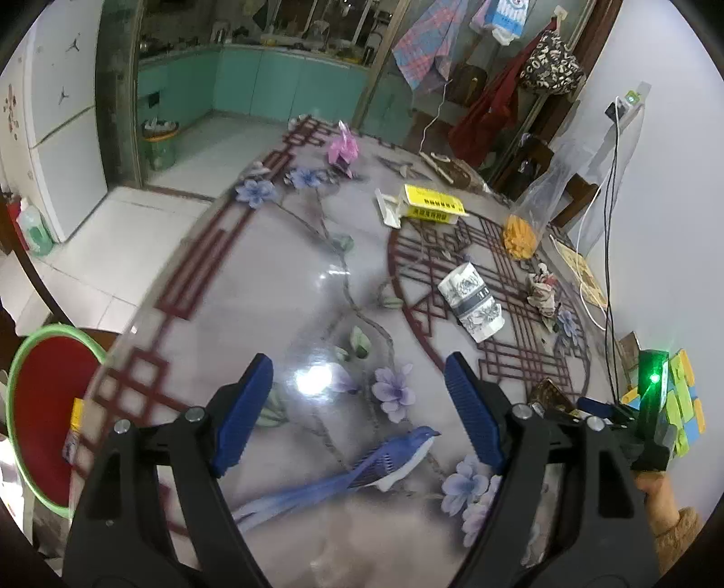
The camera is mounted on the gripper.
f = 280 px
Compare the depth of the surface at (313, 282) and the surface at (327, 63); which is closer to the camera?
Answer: the surface at (313, 282)
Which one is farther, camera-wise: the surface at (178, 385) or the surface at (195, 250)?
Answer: the surface at (195, 250)
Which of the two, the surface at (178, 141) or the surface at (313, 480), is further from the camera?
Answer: the surface at (178, 141)
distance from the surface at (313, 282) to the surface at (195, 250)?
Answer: 0.137 m
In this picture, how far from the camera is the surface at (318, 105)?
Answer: 2.125 m
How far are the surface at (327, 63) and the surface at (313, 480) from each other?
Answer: 2.621 m
